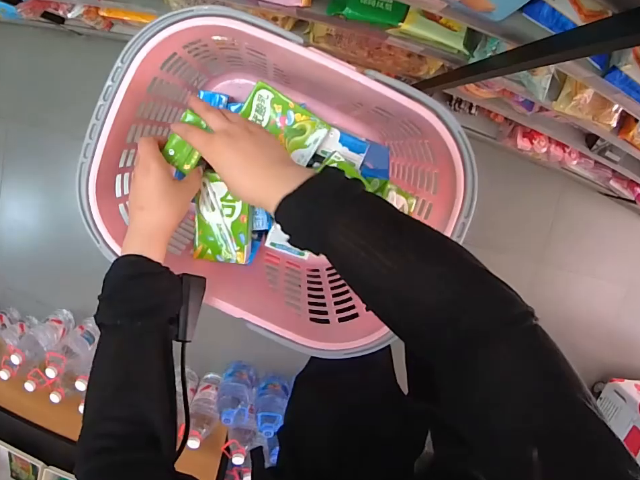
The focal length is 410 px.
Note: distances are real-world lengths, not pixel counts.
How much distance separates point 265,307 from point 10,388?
996 millimetres

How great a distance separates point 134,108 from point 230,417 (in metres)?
0.922

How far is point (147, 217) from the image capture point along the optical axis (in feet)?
1.194

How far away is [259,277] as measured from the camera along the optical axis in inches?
21.94

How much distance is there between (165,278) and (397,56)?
53.2 centimetres

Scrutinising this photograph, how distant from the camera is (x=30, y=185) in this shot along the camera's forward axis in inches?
40.64

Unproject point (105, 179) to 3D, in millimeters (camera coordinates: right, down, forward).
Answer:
(-236, -64, 409)

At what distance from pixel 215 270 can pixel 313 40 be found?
1.488 feet

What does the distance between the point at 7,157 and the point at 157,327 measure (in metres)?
1.145

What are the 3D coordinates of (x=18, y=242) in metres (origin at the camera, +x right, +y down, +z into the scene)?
(-1.009, 0.043, 1.134)

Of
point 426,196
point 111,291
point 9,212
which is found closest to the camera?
point 111,291

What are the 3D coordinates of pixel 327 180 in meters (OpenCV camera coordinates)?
(0.006, -0.047, 0.329)

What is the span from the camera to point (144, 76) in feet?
1.280

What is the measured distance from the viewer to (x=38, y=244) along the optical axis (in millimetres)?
1159

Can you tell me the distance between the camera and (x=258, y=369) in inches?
51.97

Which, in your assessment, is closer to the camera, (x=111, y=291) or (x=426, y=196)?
(x=111, y=291)

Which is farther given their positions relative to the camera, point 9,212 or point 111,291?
point 9,212

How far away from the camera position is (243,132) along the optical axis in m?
0.376

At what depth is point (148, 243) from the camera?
1.167 ft

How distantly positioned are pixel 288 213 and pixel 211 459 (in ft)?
3.149

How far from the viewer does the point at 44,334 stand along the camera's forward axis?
1.033 meters

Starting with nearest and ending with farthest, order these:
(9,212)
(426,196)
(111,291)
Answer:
(111,291), (426,196), (9,212)
